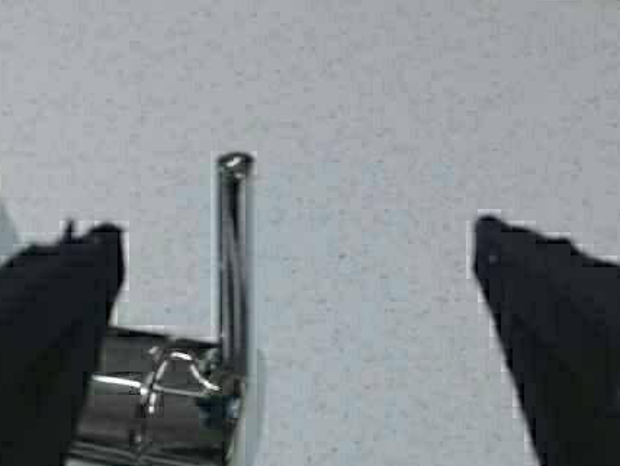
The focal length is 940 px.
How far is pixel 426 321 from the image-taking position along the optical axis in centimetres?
46.2

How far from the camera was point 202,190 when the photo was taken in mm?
512

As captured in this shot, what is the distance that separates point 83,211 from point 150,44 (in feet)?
0.44

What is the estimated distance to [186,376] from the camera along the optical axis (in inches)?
8.98

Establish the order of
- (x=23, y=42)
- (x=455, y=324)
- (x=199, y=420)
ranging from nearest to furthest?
(x=199, y=420) < (x=455, y=324) < (x=23, y=42)

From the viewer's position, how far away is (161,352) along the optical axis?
9.21 inches

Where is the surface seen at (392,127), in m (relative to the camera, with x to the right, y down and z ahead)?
(0.048, -0.062, 0.539)

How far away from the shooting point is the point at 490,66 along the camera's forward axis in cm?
56.8

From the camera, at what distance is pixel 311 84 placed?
1.839 ft

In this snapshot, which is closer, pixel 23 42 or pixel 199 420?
pixel 199 420

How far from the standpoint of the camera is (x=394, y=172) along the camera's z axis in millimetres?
519

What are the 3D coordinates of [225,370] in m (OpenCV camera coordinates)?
(-0.020, 0.033, 0.227)

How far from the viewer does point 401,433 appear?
0.43 meters

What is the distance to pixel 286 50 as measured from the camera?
57.9 cm

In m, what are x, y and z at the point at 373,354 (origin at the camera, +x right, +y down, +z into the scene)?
(0.031, 0.059, 0.451)

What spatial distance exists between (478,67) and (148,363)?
39.0cm

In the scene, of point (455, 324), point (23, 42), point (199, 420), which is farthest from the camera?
point (23, 42)

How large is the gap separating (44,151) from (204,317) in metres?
0.15

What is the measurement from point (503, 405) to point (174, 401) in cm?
24.5

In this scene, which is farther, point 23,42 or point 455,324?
point 23,42

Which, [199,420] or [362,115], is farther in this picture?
[362,115]

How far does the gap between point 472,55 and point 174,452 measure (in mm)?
407

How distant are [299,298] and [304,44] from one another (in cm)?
18.7
